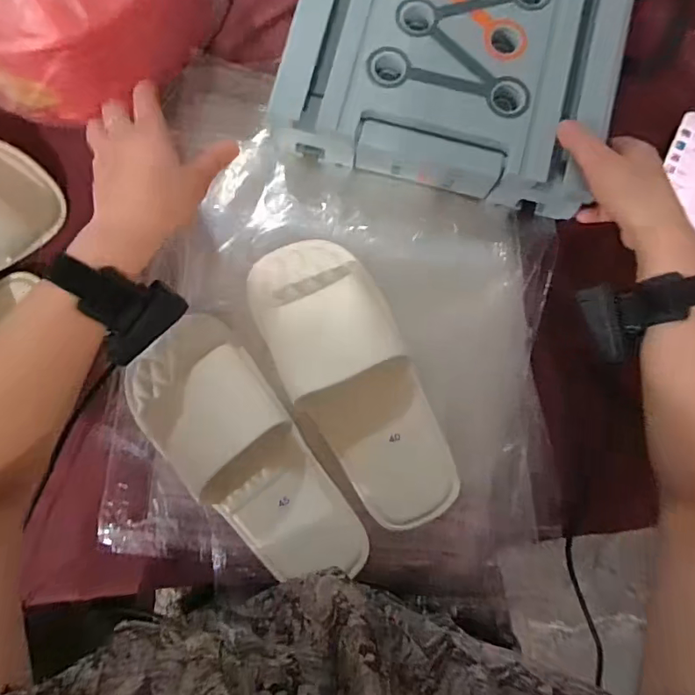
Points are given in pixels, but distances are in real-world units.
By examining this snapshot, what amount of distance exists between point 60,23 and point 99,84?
7.3 cm

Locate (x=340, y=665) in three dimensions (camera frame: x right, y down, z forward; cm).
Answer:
(-0.5, 21.1, 32.5)

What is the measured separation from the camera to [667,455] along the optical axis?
371mm

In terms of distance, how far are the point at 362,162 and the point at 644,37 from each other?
35.5 cm

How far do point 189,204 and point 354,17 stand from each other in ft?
0.776

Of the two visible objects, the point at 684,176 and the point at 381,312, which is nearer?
the point at 381,312

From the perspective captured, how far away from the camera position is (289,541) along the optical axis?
0.427 metres

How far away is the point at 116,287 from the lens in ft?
1.111

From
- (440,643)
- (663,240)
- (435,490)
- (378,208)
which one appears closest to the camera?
(440,643)

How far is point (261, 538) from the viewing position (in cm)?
43.0

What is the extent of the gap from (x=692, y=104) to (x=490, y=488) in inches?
17.91

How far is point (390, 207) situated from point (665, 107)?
1.035 feet

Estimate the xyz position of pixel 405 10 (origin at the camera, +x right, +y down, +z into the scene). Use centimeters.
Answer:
(5.3, -30.5, 44.3)

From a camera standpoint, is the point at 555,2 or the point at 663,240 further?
the point at 555,2

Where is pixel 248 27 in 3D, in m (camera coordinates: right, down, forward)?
(-0.105, -0.339, 0.518)

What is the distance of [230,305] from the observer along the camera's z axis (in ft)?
1.467

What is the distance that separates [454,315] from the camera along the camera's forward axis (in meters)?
0.456

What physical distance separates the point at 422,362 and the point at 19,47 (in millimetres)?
416

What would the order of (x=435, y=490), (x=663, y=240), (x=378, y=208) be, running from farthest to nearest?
(x=378, y=208), (x=435, y=490), (x=663, y=240)

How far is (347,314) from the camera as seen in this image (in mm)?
412

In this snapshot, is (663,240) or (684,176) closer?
(663,240)

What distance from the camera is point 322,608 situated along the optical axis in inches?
14.14

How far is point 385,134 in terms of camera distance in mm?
448
